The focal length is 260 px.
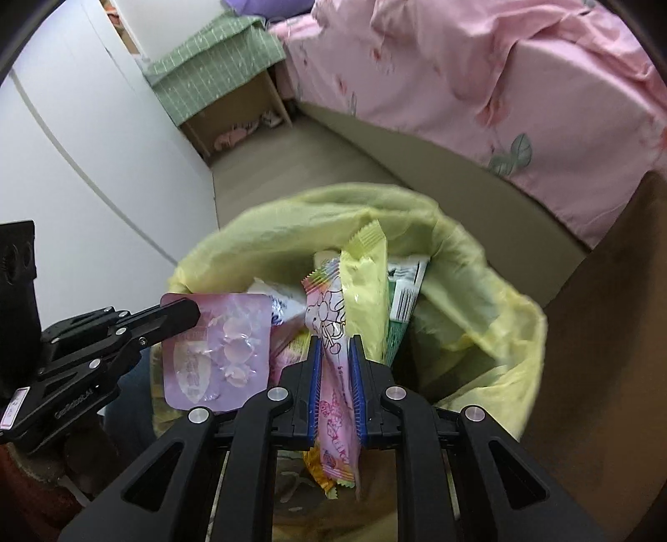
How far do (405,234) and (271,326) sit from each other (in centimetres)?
9.8

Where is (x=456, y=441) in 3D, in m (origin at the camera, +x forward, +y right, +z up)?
(0.064, 0.039, -0.051)

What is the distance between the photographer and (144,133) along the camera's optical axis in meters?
0.605

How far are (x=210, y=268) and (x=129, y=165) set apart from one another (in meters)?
0.620

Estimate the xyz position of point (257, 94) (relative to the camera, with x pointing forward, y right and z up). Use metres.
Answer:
(1.302, -0.495, 1.211)

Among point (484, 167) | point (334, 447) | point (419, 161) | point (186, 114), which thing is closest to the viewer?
point (334, 447)

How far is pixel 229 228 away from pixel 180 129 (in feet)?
4.630

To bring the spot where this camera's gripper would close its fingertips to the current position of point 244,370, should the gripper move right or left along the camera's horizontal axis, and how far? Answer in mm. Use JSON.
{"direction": "left", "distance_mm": 54}

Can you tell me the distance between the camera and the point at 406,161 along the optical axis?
682mm

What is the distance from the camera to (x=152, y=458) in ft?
0.141

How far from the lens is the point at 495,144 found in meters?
0.331

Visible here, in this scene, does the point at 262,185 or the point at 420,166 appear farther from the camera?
the point at 262,185

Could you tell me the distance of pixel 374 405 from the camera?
3.00 inches

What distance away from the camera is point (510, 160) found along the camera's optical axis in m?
0.321

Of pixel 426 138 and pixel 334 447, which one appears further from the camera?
pixel 426 138

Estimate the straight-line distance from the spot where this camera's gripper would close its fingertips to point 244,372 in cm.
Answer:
5.7

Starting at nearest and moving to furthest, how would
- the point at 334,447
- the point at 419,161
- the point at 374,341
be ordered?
the point at 334,447 < the point at 374,341 < the point at 419,161

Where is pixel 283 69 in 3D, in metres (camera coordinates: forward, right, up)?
(0.996, -0.266, 1.113)

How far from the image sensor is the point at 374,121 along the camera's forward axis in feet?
2.207

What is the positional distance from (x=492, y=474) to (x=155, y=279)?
1.899ft

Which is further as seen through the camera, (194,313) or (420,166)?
(420,166)

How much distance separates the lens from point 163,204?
60.1 centimetres

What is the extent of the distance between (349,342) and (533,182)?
41.4 cm

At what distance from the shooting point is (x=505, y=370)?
0.284 ft

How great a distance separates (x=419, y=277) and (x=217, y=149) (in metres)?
1.815

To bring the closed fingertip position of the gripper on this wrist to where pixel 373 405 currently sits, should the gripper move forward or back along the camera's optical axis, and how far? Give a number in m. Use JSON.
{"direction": "back", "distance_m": 0.053}

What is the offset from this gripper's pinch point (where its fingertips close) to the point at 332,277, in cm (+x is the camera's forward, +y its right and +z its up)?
(1.1, -0.2, 3.9)
